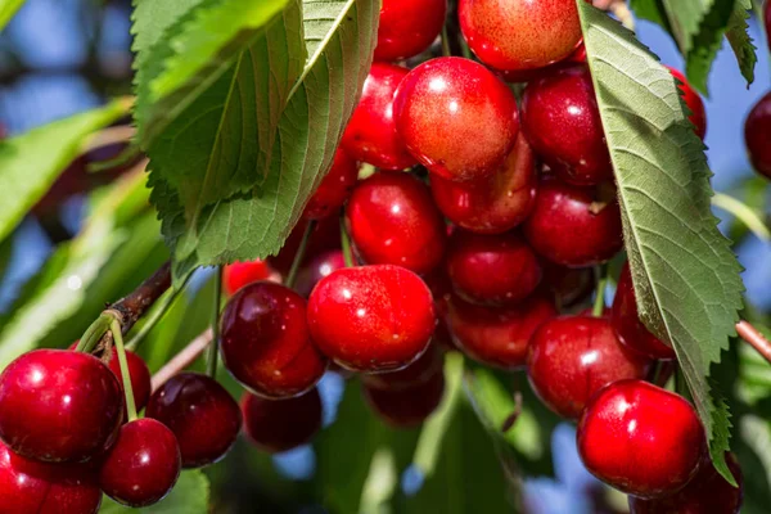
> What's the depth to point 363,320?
285 millimetres
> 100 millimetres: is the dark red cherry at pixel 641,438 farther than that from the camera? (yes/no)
yes
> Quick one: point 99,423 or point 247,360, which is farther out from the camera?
point 247,360
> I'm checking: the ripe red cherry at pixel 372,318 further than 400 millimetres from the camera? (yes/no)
no
